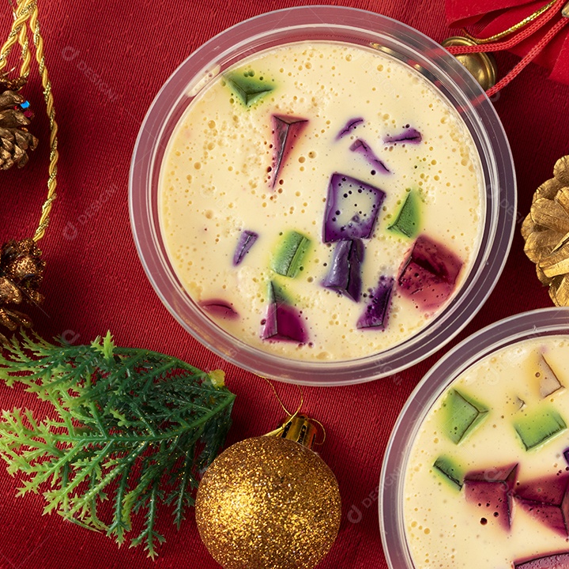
how far apart the red jelly cube near (429, 274) and the creamy yellow dessert near (320, 201) Answer: 0.037 m
What's the depth to the red jelly cube near (429, 274)? Answer: 0.281 m
What's the camera depth reading for the green cedar sprig near (108, 430)? Answer: 0.276 m
